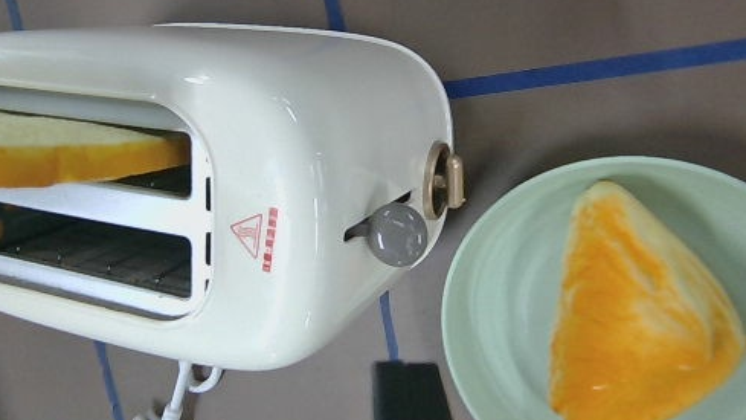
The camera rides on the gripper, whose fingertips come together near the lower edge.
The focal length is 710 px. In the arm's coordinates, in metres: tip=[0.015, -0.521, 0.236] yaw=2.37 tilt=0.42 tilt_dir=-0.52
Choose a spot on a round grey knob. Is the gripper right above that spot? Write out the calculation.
Round grey knob: pixel (395, 229)
Going straight down, the gripper lands at: (550, 185)
Offset right in the picture ≈ -0.039 m
Offset up in the picture ≈ 0.008 m, after correcting for the viewing angle (in raw pixels, the point is below the landing spot)
Picture right, in the arm's axes = (cos(yaw), sin(yaw)) = (cos(2.37), sin(2.37)) = (-0.717, 0.697)
Picture up, in the arm's axes = (-sin(yaw), cos(yaw)) = (-0.697, -0.717)
Move = offset right × picture right + offset up × picture up = -0.039 × (-0.717, 0.697) + 0.008 × (-0.697, -0.717) = (0.022, -0.033) m
New position = tip + move = (0.015, -0.521) + (0.022, -0.033) = (0.037, -0.554) m
Distance to move = √(0.022² + (-0.033)²) = 0.040 m
Lined up (within 0.02 m)? 0.040 ≥ 0.02, so no
